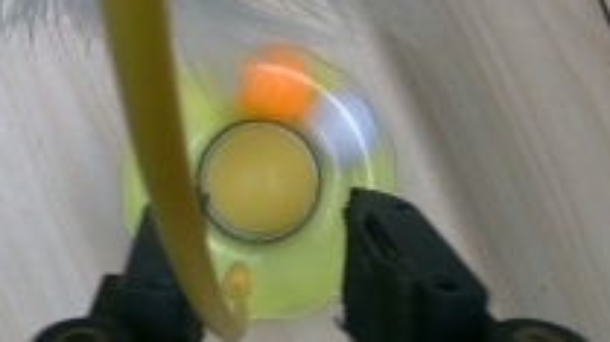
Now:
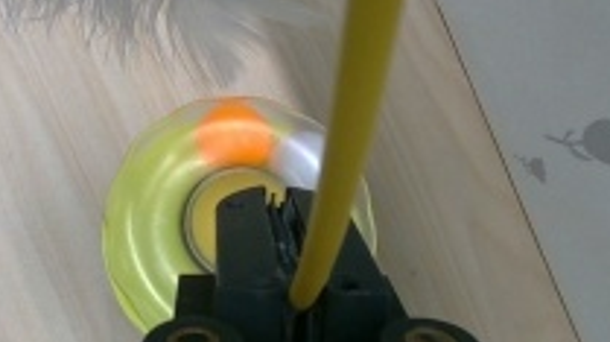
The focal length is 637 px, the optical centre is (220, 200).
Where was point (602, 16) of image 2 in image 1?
out of view
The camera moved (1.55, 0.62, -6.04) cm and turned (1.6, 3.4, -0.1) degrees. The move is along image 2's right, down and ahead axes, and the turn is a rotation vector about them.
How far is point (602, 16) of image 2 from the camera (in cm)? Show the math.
In image 1: out of view, so can't triangulate
Depth ~ 20.9 cm
